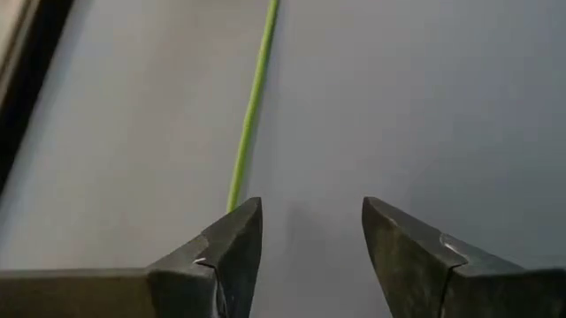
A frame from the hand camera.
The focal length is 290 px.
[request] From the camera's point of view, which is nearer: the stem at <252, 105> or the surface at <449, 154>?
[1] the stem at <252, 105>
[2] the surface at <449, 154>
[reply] [2] the surface at <449, 154>
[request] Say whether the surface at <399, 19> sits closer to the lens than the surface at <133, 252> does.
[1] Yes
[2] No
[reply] [1] Yes
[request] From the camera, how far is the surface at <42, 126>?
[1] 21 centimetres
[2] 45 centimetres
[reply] [1] 21 centimetres
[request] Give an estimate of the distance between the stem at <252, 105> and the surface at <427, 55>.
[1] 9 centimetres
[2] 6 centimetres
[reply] [1] 9 centimetres
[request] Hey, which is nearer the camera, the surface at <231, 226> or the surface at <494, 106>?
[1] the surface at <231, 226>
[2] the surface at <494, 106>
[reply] [1] the surface at <231, 226>
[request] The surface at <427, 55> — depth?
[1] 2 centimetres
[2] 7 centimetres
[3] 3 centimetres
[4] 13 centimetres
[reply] [4] 13 centimetres
